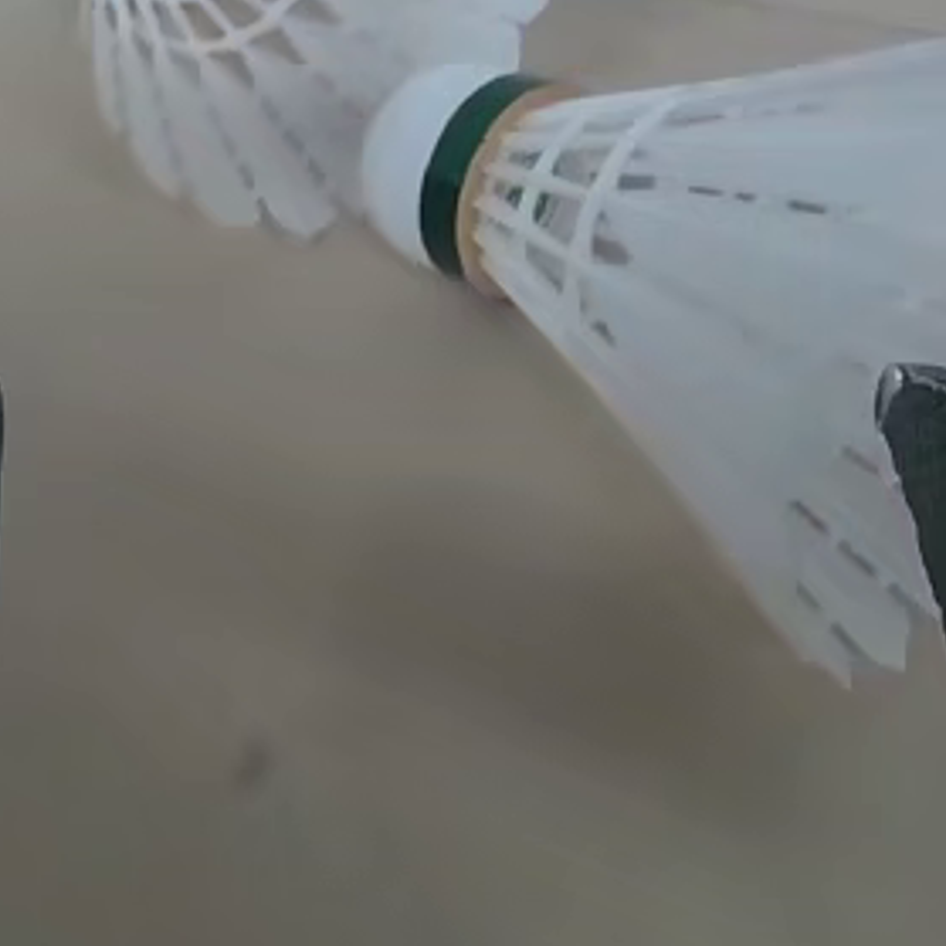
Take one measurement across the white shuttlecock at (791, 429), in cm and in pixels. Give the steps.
Actual size ≈ 5.4 cm
Opposite edges: (762, 76), (810, 661)
Size in the image = √((810 - 762)² + (661 - 76)²) = 587 px
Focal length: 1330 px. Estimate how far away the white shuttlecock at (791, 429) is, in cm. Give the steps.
Distance from the camera = focal length · actual size / size in the image = 1330 · 5.4 / 587 = 12.2 cm
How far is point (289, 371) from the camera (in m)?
0.145
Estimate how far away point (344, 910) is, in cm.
10.4
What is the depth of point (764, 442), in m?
0.111
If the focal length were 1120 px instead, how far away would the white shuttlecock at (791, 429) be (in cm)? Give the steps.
Distance from the camera = focal length · actual size / size in the image = 1120 · 5.4 / 587 = 10.3 cm
